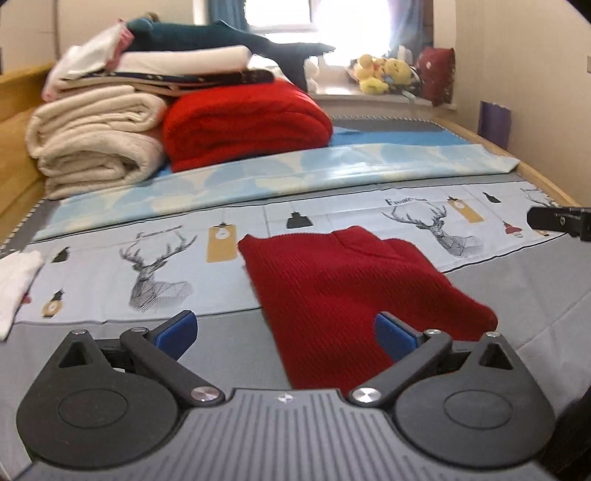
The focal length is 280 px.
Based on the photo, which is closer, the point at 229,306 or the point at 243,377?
the point at 243,377

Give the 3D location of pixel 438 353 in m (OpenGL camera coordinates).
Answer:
(0.050, -0.035, -0.077)

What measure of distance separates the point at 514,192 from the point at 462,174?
218 millimetres

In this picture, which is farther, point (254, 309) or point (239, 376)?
point (254, 309)

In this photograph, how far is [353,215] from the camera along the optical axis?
624 millimetres

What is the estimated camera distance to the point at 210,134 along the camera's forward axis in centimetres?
82.0

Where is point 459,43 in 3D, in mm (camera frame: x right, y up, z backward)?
(1001, 1185, -1022)

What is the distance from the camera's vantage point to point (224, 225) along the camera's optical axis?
61.1 centimetres

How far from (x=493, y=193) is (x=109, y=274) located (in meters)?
1.09

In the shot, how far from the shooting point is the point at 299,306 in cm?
32.1

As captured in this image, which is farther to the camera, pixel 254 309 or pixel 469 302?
pixel 254 309

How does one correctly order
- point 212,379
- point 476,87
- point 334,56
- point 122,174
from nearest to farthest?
point 212,379 → point 122,174 → point 476,87 → point 334,56

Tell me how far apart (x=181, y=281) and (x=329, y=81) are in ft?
6.11

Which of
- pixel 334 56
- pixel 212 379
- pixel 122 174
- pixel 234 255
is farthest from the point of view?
pixel 334 56

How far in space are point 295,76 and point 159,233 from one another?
808mm

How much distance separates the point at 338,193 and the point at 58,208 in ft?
3.22

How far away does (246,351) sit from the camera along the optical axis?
0.36 meters

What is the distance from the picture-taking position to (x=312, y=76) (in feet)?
4.19

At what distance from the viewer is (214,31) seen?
2.547ft

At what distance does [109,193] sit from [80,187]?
0.17 m

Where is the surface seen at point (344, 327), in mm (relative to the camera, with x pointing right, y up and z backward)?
(62, -87, -287)

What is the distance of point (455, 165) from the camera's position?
825mm

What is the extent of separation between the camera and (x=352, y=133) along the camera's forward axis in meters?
1.07
